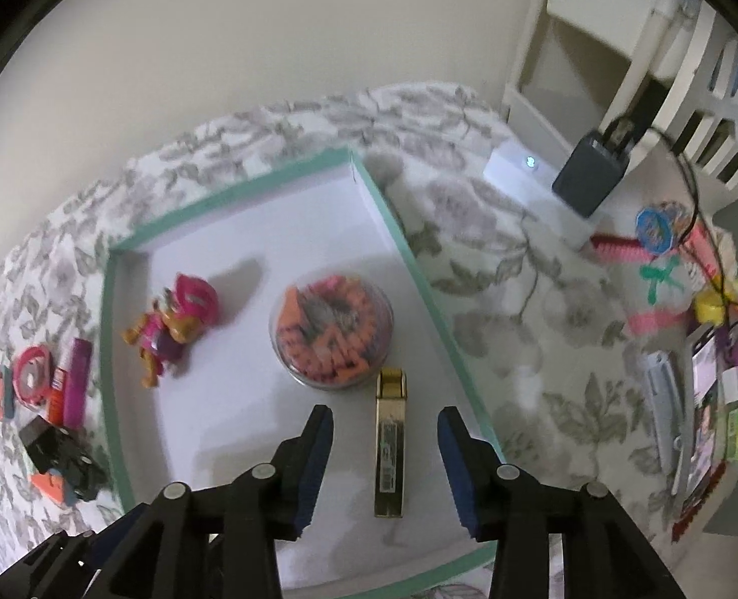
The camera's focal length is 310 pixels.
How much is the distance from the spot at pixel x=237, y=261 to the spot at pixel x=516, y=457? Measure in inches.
9.3 in

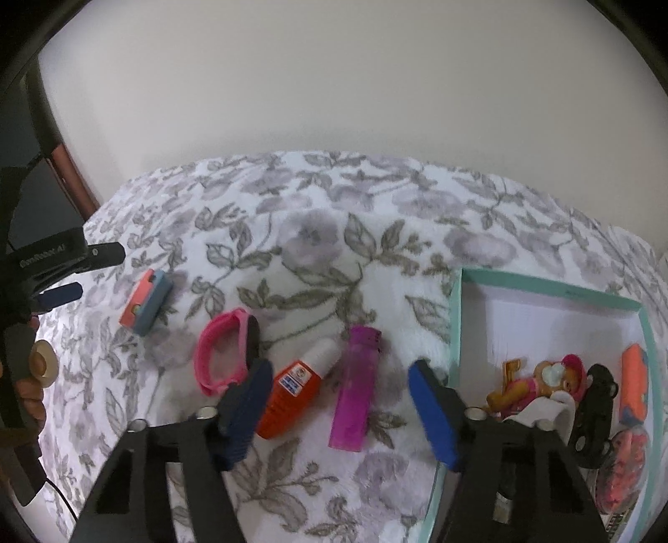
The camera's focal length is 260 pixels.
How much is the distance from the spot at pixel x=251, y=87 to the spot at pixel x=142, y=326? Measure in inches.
15.1 in

